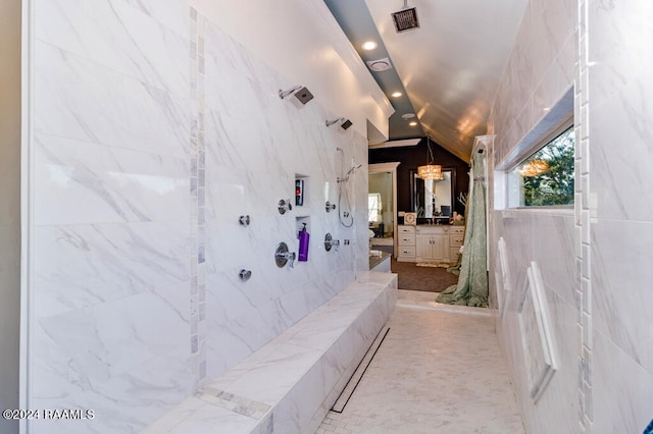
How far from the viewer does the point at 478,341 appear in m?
2.83

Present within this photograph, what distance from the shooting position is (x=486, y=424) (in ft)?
5.75

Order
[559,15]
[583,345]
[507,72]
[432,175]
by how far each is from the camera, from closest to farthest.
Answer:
[583,345], [559,15], [507,72], [432,175]

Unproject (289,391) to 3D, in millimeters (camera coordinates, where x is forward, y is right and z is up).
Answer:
(1452, -178, -834)

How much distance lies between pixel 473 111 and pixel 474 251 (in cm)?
170

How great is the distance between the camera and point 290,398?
146cm

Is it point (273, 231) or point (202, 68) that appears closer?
point (202, 68)

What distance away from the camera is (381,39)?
9.79ft

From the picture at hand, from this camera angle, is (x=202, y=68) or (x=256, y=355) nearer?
(x=202, y=68)

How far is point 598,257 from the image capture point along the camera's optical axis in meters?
0.80

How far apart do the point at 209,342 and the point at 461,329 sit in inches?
102

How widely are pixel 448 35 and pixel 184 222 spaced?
2.36 meters

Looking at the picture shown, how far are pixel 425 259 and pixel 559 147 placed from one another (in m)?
5.72

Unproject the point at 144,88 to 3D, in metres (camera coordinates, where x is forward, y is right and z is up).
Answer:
(1.20, -0.72, 0.51)

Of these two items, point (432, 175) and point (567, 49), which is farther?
point (432, 175)

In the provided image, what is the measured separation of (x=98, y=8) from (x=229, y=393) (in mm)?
1616

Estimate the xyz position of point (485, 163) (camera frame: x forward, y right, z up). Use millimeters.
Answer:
(3377, 1759, 594)

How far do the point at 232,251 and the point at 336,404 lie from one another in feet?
3.93

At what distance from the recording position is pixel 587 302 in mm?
869

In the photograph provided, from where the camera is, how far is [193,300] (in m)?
1.41

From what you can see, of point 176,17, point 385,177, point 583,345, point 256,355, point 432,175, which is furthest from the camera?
point 385,177

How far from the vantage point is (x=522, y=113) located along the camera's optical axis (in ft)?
5.38

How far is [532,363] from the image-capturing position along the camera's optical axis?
1508mm
